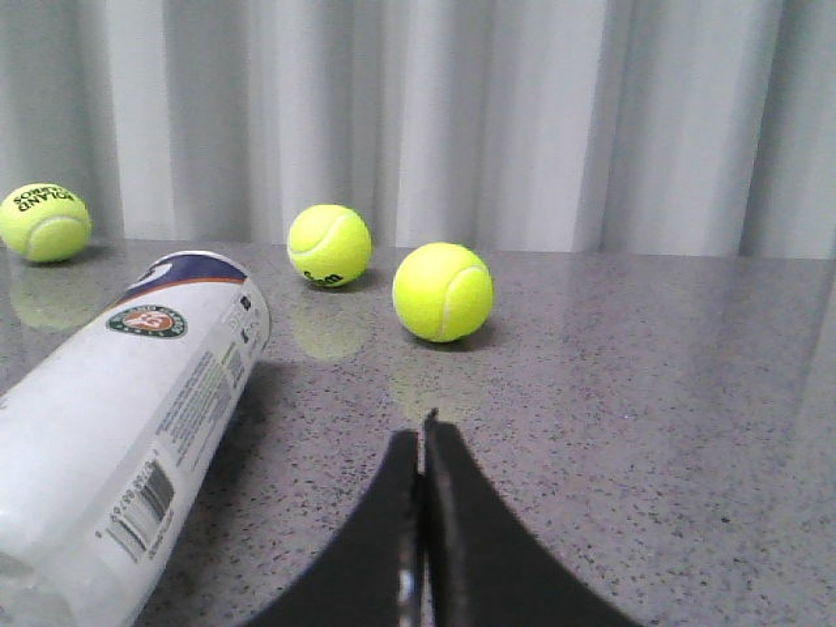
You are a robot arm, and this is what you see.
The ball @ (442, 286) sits 15.8 inches from the camera.
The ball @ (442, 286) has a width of 2.6 inches.
